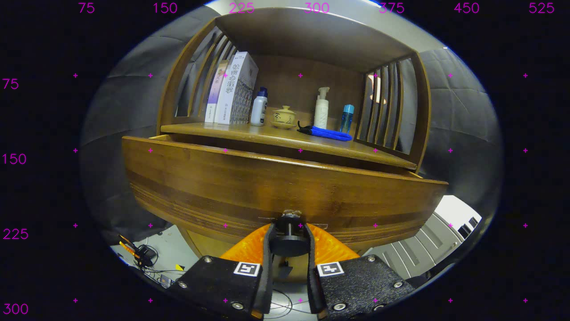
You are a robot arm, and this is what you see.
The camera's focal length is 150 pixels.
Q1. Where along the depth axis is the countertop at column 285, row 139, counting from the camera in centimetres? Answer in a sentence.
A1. That's 22.0 cm.

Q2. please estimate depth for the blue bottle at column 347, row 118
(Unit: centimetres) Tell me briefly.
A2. Approximately 43.2 cm.

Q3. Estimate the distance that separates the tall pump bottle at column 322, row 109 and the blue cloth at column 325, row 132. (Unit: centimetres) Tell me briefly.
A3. Straight line: 11.9 cm.

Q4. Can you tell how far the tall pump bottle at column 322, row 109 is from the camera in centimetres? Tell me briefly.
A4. Close to 43.1 cm.

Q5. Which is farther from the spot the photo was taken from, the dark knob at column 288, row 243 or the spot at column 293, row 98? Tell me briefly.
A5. The spot at column 293, row 98.

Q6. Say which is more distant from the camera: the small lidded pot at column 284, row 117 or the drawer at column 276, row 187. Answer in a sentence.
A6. The more distant is the small lidded pot.

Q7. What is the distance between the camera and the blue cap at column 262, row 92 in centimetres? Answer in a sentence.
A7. That's 36.8 cm.

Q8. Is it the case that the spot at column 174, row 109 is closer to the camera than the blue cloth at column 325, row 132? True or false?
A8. true

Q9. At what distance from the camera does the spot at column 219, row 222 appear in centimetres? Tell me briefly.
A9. About 14.7 cm from the camera.

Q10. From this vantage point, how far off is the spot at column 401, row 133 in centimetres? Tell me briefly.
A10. 28.5 cm, roughly.

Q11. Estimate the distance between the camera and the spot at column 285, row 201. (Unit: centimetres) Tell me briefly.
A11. About 13.9 cm from the camera.

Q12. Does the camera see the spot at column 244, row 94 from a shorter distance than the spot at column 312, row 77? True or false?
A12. true

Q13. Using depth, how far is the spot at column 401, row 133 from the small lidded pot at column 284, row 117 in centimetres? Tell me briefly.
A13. Somewhere around 33.5 cm.

